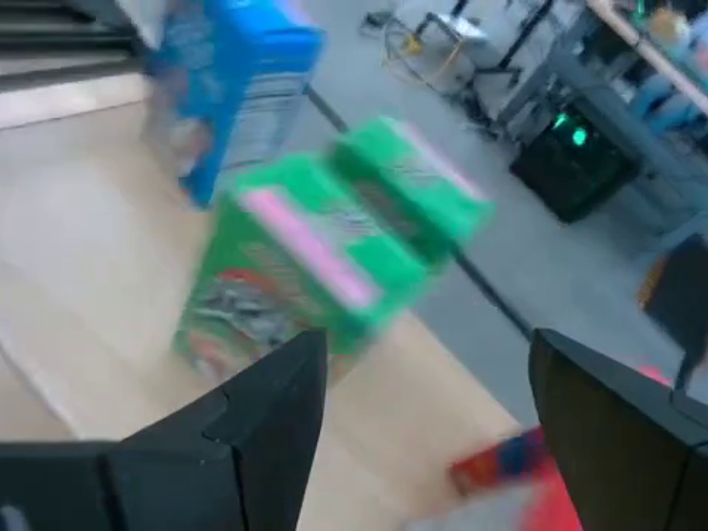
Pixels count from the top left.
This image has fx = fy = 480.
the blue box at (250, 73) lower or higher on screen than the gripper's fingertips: Higher
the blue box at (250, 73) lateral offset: 0.095 m left
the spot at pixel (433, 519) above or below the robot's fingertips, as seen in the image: Below
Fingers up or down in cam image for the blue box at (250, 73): Up
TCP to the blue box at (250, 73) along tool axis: 0.225 m
